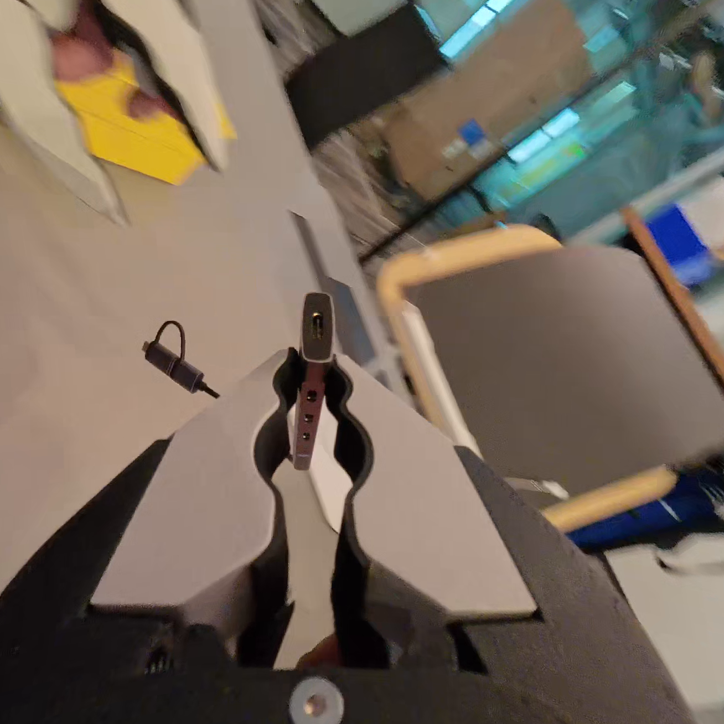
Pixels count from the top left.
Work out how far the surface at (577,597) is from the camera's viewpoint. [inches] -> 2.6
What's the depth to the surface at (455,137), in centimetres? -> 381.0
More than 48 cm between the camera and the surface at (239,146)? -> Yes
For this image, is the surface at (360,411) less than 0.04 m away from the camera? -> No
